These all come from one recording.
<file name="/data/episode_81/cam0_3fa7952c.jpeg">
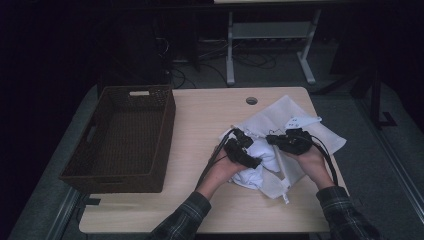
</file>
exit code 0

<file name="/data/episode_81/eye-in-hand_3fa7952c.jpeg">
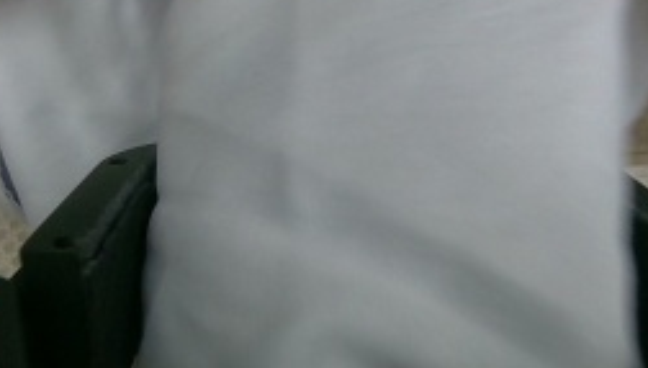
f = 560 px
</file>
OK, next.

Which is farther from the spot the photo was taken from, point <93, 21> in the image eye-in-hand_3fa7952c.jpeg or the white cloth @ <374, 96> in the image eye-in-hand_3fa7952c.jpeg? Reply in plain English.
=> From the camera's viewpoint, the farther of point <93, 21> in the image eye-in-hand_3fa7952c.jpeg and the white cloth @ <374, 96> in the image eye-in-hand_3fa7952c.jpeg is point <93, 21> in the image eye-in-hand_3fa7952c.jpeg.
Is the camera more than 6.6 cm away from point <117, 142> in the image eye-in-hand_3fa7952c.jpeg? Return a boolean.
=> true
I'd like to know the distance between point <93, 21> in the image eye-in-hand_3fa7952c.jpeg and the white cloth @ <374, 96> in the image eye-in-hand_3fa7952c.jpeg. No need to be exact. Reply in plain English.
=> The vector from point <93, 21> in the image eye-in-hand_3fa7952c.jpeg to the white cloth @ <374, 96> in the image eye-in-hand_3fa7952c.jpeg has a length of 6 cm.
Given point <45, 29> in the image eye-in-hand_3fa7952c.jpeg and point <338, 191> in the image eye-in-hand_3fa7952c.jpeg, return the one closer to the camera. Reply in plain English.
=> Of point <45, 29> in the image eye-in-hand_3fa7952c.jpeg and point <338, 191> in the image eye-in-hand_3fa7952c.jpeg, the lower depth value goes to point <338, 191> in the image eye-in-hand_3fa7952c.jpeg.
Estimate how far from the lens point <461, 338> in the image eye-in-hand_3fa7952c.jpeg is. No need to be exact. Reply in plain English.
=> Point <461, 338> in the image eye-in-hand_3fa7952c.jpeg lies at roughly 6 cm from the camera.
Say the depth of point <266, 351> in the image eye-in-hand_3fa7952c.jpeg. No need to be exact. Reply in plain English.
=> Relative to the camera, point <266, 351> in the image eye-in-hand_3fa7952c.jpeg sits at a depth of 7 cm.
